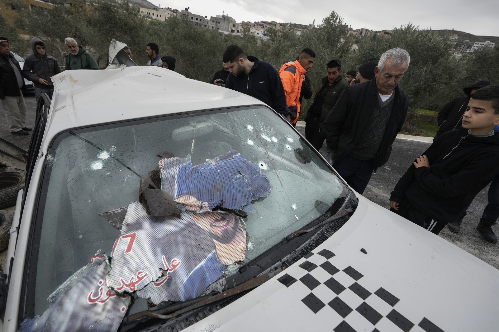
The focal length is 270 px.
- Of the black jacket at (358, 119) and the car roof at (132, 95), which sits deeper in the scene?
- The black jacket
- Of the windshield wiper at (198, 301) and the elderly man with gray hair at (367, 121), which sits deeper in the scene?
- The elderly man with gray hair
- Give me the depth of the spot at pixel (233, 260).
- 95.1 centimeters
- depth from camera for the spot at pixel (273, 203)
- 114.8 centimeters
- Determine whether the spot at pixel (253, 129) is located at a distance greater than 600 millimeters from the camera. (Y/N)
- Y
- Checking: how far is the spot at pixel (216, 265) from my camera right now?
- 92.4 centimeters
